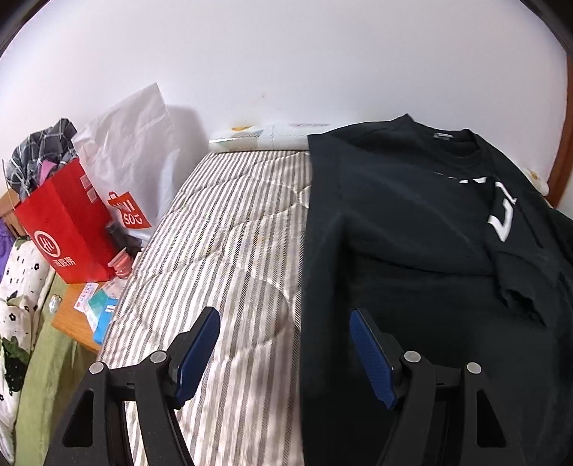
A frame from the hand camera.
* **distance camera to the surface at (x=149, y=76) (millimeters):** 326
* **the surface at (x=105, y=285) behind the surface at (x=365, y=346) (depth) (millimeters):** 296
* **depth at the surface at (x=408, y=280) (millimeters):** 171
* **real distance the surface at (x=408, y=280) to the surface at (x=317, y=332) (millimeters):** 89
